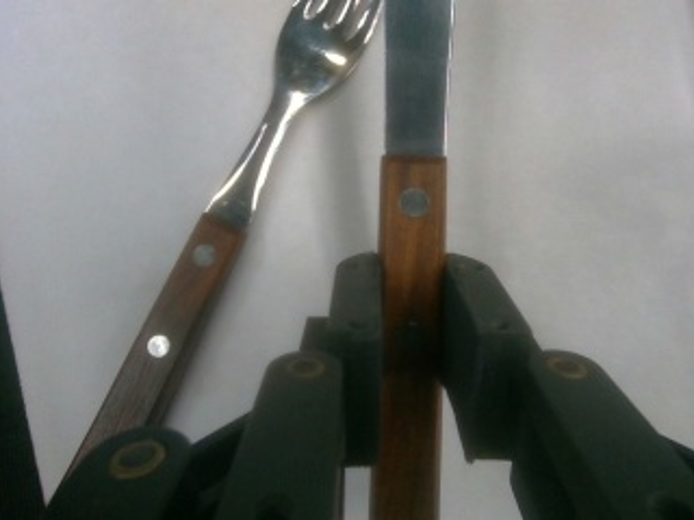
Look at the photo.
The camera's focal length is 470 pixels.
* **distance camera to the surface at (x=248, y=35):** 14 cm.
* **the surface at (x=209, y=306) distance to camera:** 13 cm.
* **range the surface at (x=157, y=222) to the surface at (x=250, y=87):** 5 cm.
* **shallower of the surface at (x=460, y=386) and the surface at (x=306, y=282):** The surface at (x=460, y=386).
